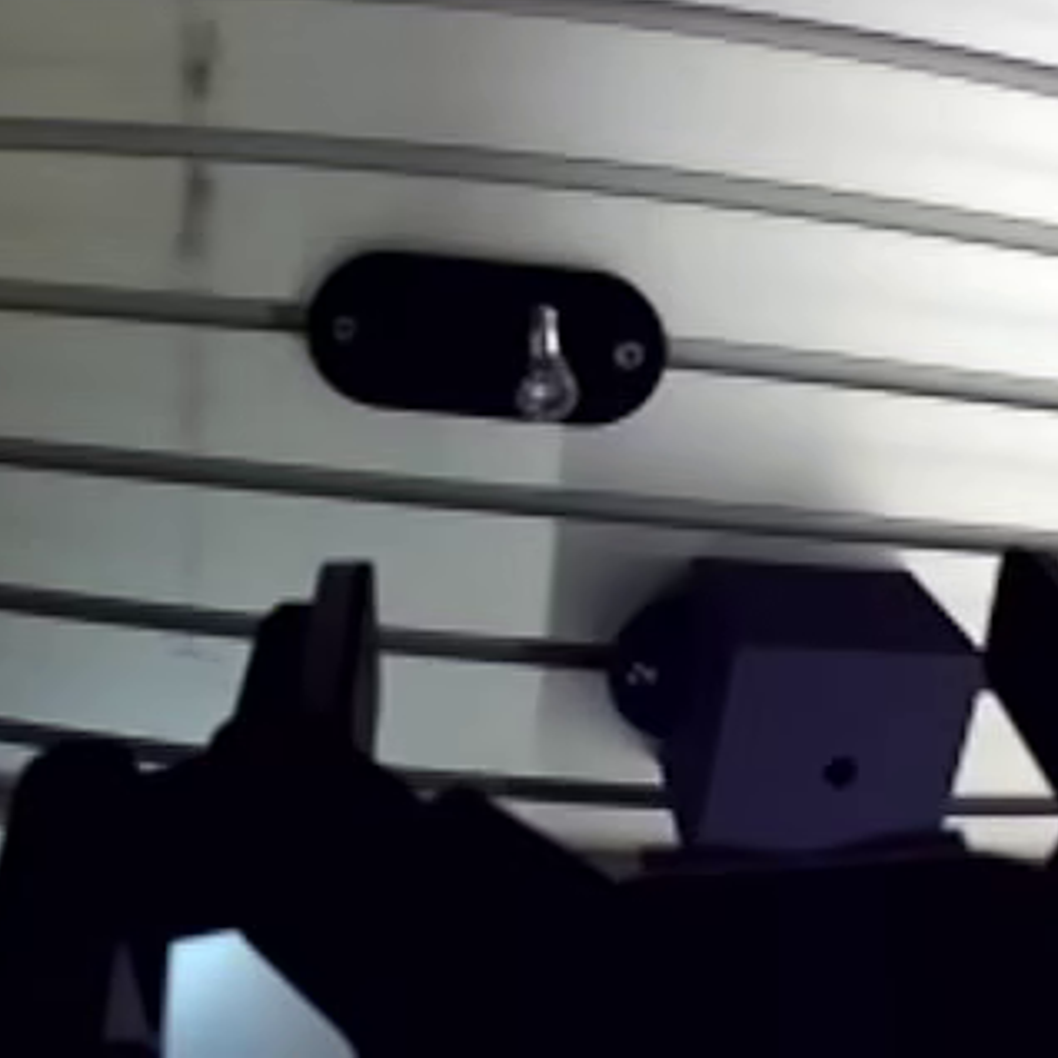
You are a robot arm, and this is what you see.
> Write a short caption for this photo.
A dim, blurry close-up shows dark fixtures mounted on a pale, grooved surface.
> What is the longest measurement of the black oval holder at [394, 334]? Reply in plain English.
The length of the black oval holder at [394, 334] is about 10.7 centimetres.
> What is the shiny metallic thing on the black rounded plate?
It looks like a small silver bolt or pin with a rounded end.
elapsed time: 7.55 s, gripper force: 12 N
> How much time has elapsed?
7.55 s
> Determine whether the black oval holder at [394, 334] is narrower than 3 centimetres. Yes or no?
no
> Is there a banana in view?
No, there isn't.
